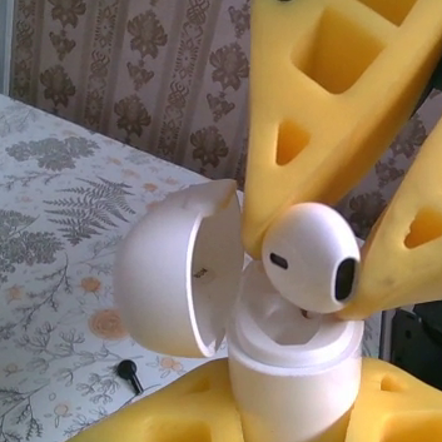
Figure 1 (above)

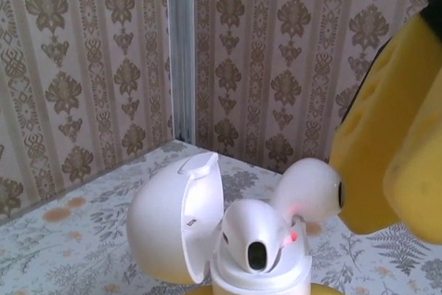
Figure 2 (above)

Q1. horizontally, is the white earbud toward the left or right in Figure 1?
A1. right

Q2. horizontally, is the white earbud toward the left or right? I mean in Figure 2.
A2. right

